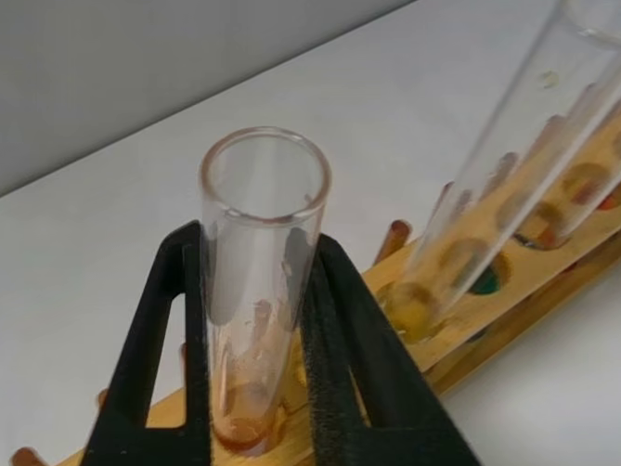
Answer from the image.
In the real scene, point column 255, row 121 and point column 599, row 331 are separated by 8.4 in, point to point.
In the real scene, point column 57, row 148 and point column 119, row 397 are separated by 10.9 in, point to point.
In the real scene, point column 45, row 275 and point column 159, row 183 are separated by 3.3 in, point to point.
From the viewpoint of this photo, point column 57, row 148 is 12.8 in away.
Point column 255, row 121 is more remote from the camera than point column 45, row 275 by 3.2 in.
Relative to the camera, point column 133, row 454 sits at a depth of 2.9 in.
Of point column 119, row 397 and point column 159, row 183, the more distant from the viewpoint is point column 159, row 183.
